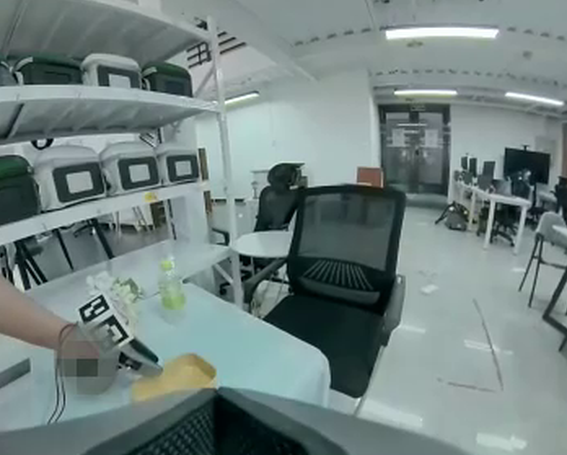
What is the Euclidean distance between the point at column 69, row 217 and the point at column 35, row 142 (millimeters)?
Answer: 750 mm
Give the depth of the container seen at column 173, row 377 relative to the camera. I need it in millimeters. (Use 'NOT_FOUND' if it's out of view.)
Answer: 405 mm
